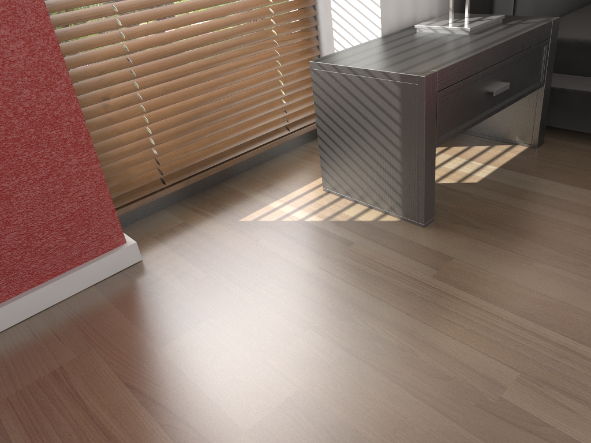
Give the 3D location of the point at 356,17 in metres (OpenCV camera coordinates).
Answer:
(0.21, -0.70, 1.77)

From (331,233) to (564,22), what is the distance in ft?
4.48

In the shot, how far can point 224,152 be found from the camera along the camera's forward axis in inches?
70.5

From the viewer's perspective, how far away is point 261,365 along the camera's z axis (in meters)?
1.05

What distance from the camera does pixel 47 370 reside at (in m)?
1.12

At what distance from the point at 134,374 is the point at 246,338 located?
243 millimetres

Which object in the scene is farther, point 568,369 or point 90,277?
point 90,277

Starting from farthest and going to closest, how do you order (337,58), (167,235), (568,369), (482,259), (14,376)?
(167,235), (337,58), (482,259), (14,376), (568,369)

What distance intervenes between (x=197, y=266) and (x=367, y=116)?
622 millimetres

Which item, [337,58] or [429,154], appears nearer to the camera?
[429,154]

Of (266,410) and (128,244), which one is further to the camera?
(128,244)

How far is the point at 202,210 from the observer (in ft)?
5.50

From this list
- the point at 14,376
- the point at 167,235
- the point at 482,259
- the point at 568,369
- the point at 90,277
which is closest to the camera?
the point at 568,369

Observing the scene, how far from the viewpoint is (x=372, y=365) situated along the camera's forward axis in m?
1.01

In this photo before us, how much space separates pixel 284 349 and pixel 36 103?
2.58ft

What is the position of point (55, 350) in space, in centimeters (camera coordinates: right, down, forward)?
(-55, 29, 117)

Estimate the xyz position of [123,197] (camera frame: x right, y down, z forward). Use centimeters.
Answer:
(-53, -7, 158)

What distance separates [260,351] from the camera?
42.8 inches

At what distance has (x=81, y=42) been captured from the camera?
4.48 ft

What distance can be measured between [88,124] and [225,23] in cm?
54

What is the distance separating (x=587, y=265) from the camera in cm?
120

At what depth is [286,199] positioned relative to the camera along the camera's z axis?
65.8 inches

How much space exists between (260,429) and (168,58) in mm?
1119
